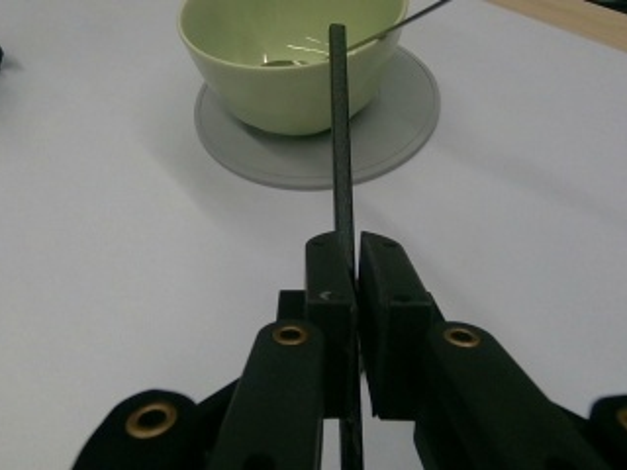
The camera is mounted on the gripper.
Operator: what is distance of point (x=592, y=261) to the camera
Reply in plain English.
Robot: Point (x=592, y=261) has a depth from the camera of 20.7 cm.
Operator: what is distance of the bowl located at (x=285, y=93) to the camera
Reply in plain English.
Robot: The bowl located at (x=285, y=93) has a depth from the camera of 20.5 cm.
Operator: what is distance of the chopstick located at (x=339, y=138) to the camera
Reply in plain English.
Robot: The chopstick located at (x=339, y=138) has a depth from the camera of 12.5 cm.
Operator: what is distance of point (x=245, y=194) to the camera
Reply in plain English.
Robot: Point (x=245, y=194) has a depth from the camera of 24.2 cm.
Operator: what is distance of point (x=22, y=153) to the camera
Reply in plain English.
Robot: Point (x=22, y=153) has a depth from the camera of 27.3 cm.
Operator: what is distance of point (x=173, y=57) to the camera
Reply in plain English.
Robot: Point (x=173, y=57) has a depth from the camera of 32.7 cm.
